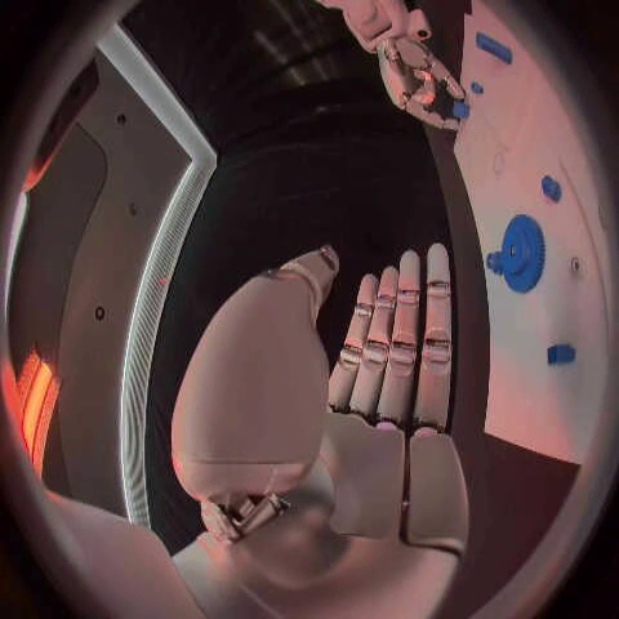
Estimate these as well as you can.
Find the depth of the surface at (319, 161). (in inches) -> 30.1 inches
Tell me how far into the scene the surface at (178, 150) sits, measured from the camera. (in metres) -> 0.956 metres
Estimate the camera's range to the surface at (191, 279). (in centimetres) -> 85.9 centimetres
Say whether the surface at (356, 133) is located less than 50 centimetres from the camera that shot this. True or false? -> false
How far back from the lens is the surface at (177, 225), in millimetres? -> 980 millimetres
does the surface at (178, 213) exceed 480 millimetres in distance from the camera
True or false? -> true
